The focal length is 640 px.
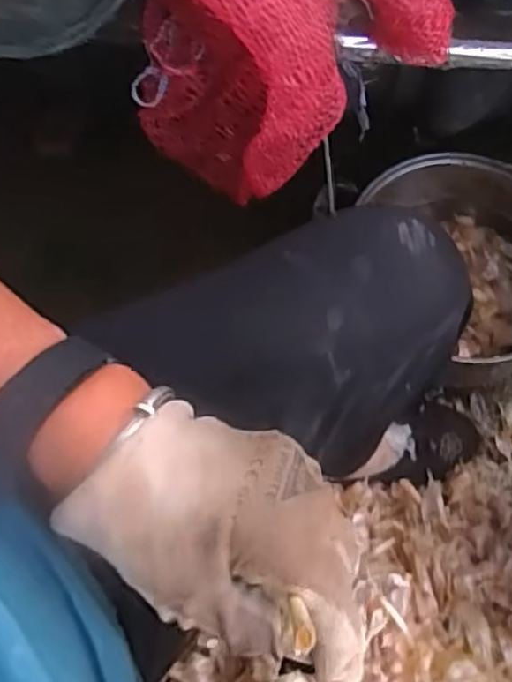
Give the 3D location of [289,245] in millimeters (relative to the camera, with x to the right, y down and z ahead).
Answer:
(22, -62, 406)

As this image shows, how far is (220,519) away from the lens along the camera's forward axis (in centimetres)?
27.9

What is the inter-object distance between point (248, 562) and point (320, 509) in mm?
34

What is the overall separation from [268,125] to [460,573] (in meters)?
0.468

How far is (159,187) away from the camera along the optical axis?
922 mm

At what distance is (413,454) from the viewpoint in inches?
29.13

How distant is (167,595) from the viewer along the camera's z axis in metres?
0.293

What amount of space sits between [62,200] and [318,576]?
0.771m

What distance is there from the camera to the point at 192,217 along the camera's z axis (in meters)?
0.948

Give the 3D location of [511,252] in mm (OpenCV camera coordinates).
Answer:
(339, -115, 813)

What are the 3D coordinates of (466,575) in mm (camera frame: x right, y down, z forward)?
(202, 208, 656)

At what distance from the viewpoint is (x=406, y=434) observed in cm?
74.4

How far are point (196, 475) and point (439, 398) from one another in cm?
57.5

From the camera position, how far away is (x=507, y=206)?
2.670 feet

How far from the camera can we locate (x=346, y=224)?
40.5cm

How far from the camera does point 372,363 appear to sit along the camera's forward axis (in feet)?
1.310
